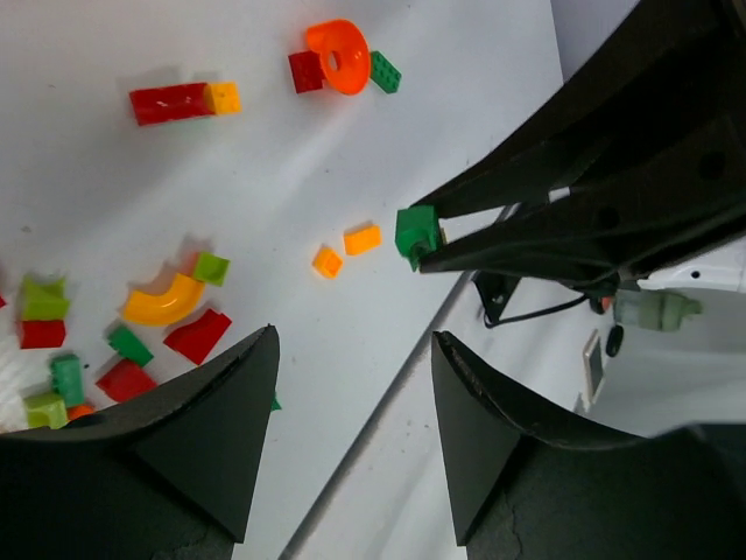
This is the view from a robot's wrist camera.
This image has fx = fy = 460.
Operator: Poking the yellow brick at (222, 96) so it moves away from the image's vertical centre line: left or right side?
Robot: right
Operator: If this image were displayed normally, would the yellow brick at (222, 96) show up on the right or left half?
Robot: left
